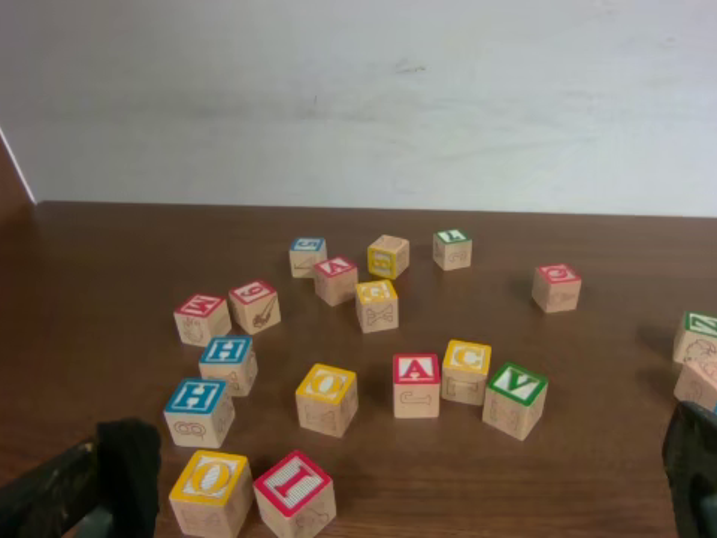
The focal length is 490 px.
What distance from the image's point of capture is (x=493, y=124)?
21.84 inches

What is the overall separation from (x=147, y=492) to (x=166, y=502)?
22.6cm

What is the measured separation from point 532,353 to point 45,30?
647 mm

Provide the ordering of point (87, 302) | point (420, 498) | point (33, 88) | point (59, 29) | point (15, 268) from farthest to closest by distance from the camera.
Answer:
point (33, 88) > point (59, 29) > point (15, 268) > point (87, 302) > point (420, 498)

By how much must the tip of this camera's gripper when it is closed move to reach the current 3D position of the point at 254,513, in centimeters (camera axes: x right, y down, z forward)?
(-6.3, 10.1, 17.6)

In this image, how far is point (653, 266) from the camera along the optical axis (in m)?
0.472

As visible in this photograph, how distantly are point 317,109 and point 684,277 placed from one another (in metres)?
0.438

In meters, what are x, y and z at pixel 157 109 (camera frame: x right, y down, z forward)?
(-0.245, -0.196, 0.615)

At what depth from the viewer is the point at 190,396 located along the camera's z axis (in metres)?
0.309

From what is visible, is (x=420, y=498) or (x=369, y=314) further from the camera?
(x=369, y=314)

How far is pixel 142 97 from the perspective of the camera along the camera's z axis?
0.611 meters

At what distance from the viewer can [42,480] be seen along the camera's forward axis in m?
0.071

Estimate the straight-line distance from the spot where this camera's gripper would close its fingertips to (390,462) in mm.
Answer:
216

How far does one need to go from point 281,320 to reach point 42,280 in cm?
27.0

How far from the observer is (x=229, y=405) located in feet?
1.059

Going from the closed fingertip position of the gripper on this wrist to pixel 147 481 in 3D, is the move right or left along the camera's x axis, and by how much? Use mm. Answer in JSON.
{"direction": "left", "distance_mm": 44}

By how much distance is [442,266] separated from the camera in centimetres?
48.8

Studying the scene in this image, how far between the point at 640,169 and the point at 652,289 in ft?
0.617

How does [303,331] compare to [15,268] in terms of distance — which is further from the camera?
[15,268]

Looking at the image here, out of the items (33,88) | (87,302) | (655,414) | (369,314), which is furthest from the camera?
(33,88)

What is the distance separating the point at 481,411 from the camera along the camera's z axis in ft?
1.062

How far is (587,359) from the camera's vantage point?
14.23 inches

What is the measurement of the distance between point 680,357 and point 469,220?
0.958 feet

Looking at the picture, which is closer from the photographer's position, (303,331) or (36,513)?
(36,513)

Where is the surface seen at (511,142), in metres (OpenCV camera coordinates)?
(0.182, -0.149, 0.561)

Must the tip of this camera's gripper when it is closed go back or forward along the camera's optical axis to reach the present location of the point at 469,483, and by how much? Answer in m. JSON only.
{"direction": "forward", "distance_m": 0.182}

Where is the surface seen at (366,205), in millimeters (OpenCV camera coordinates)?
(12, -82, 632)
